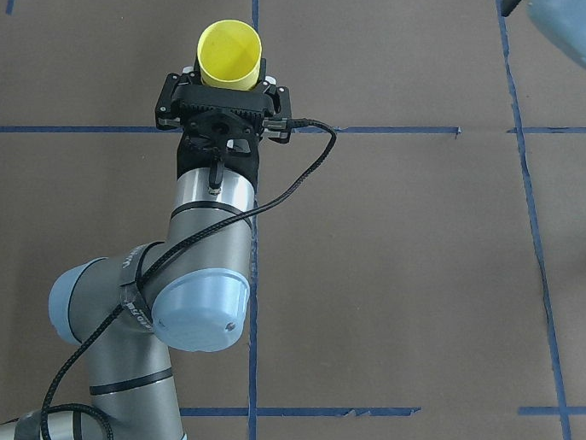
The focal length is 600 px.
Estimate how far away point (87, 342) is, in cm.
52.9
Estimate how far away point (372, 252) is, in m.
0.831
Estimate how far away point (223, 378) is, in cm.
76.8
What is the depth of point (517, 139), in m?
0.897
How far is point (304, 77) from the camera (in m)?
0.933
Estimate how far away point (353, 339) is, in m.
0.790
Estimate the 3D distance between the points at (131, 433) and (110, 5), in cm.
71.3
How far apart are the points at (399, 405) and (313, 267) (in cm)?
20.8
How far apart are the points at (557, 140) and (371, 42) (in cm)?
32.0
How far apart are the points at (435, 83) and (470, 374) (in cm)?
43.8
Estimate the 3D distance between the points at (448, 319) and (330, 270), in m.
0.169
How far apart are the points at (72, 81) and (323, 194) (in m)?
0.426
